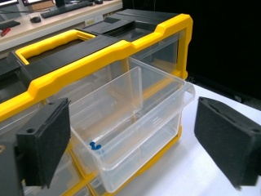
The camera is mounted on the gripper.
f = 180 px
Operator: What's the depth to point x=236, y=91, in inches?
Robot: ~48.3 in
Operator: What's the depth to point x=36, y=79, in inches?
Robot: ~6.9 in
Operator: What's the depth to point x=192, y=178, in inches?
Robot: ~15.6 in
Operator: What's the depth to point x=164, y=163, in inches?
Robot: ~16.9 in
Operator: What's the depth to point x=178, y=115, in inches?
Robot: ~8.2 in
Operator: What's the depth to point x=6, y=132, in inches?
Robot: ~6.3 in
